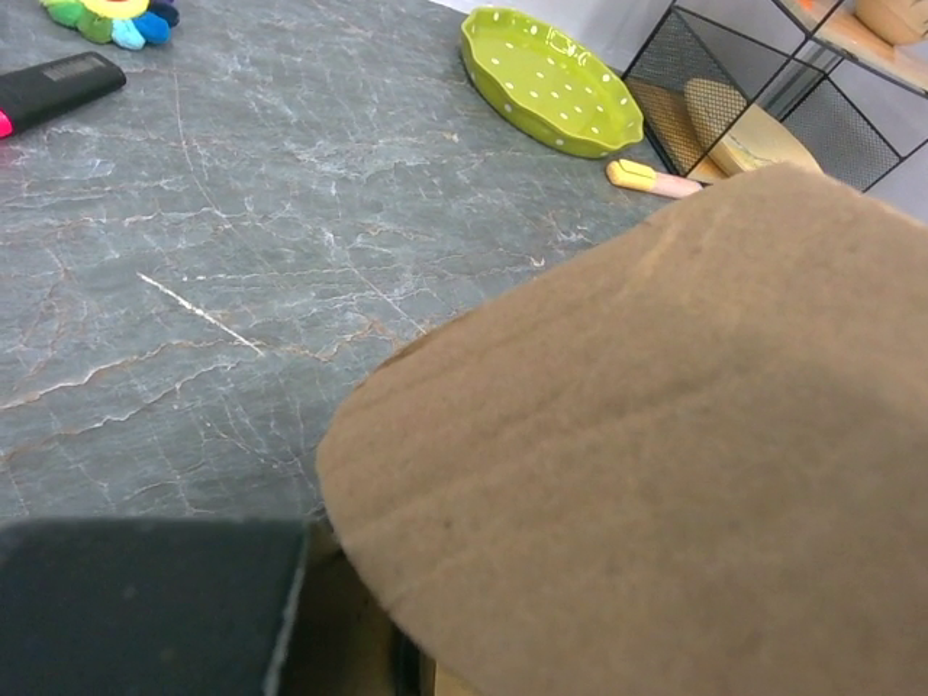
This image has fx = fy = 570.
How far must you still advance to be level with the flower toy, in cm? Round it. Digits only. 28
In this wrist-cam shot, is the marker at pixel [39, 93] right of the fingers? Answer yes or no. no
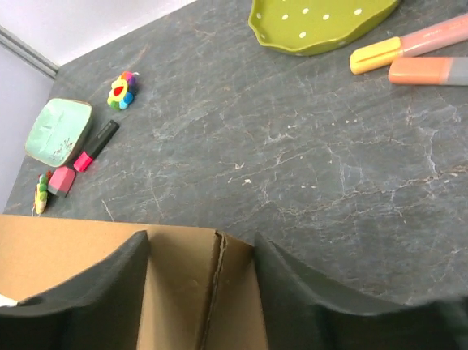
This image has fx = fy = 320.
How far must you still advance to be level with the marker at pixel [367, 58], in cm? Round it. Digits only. 22
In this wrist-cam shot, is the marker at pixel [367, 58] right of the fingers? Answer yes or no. yes
